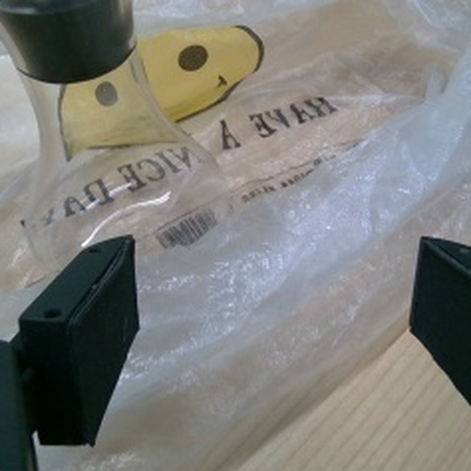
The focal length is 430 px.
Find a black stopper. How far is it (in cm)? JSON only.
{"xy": [70, 34], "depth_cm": 11.0}
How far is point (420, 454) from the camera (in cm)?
16.1
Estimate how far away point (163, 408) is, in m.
0.14
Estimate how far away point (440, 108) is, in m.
0.18
